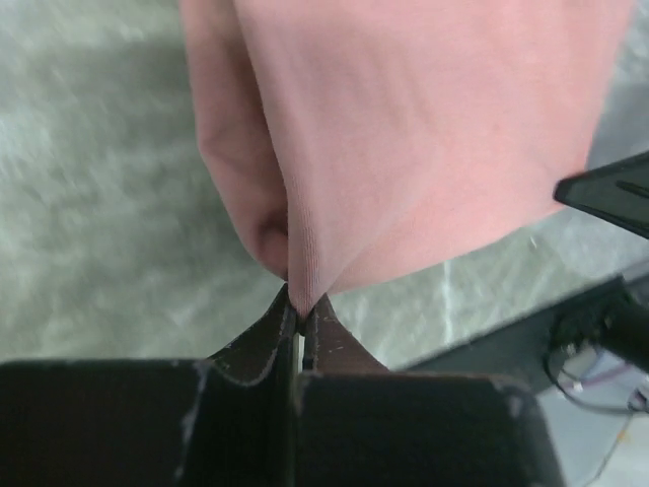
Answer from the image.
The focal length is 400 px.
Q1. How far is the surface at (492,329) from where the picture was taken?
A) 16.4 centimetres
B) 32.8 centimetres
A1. B) 32.8 centimetres

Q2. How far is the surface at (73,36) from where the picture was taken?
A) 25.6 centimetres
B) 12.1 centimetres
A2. B) 12.1 centimetres

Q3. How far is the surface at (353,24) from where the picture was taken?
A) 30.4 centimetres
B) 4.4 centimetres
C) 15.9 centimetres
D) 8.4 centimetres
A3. C) 15.9 centimetres

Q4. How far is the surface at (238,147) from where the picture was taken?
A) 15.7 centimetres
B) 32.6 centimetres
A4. A) 15.7 centimetres

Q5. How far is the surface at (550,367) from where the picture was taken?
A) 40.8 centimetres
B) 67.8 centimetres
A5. A) 40.8 centimetres

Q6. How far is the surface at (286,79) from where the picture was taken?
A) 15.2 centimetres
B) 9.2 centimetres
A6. A) 15.2 centimetres

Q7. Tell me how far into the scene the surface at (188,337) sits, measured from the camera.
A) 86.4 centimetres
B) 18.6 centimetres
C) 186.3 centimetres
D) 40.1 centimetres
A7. B) 18.6 centimetres

